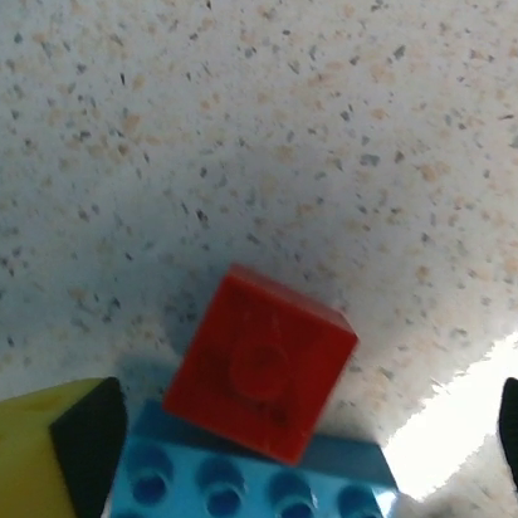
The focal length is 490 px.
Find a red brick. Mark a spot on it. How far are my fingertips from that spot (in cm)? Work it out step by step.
Where the fingertips would meet: at (312, 405), depth ≈ 9.3 cm
Red brick: at (262, 361), depth ≈ 10.3 cm
Forward = object depth − fingertip depth = 10.3 − 9.3 = 1.0 cm
Right of the fingertips ≈ -1.0 cm
Down from the fingertips ≈ -0.6 cm
Total distance = √(forward² + right² + down²) = √(1.0² + (-1.0)² + (-0.6)²) = 1.5 cm
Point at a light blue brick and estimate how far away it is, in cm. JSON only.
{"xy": [255, 484], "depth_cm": 10.8}
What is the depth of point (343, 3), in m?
0.122
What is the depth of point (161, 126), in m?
0.120
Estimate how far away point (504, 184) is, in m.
0.129
